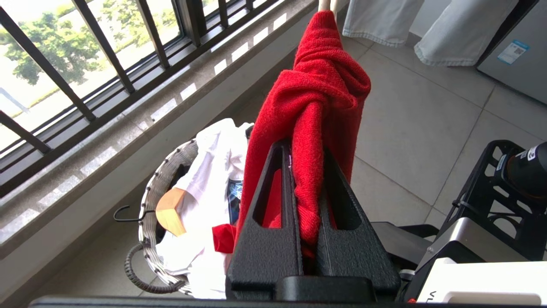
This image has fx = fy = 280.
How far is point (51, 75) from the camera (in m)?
0.593
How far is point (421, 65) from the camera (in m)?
1.384
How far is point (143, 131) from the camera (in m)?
0.793
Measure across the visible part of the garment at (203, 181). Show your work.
Real size ≈ 36.7 cm
Edges: (189, 281), (212, 124)
Size in pixels = sqrt((212 - 189)^2 + (281 - 124)^2) = 159 px
